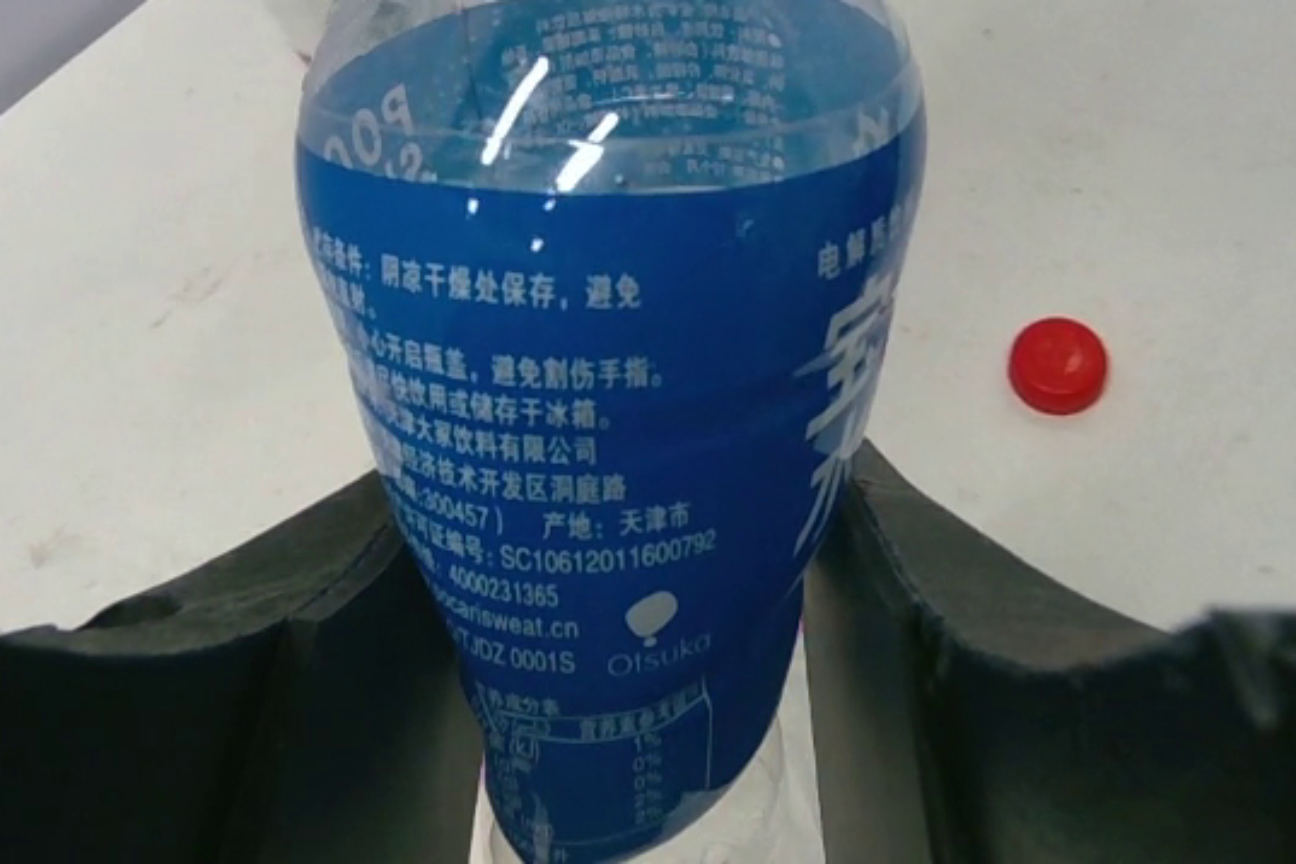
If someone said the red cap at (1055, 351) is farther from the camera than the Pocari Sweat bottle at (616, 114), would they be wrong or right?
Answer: Right
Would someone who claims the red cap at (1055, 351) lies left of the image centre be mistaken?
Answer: Yes
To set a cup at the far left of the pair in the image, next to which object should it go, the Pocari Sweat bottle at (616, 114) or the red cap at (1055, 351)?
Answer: The Pocari Sweat bottle
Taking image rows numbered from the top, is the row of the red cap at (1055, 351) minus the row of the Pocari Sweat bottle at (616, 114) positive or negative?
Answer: Positive
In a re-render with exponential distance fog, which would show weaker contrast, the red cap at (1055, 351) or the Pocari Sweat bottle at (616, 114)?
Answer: The red cap
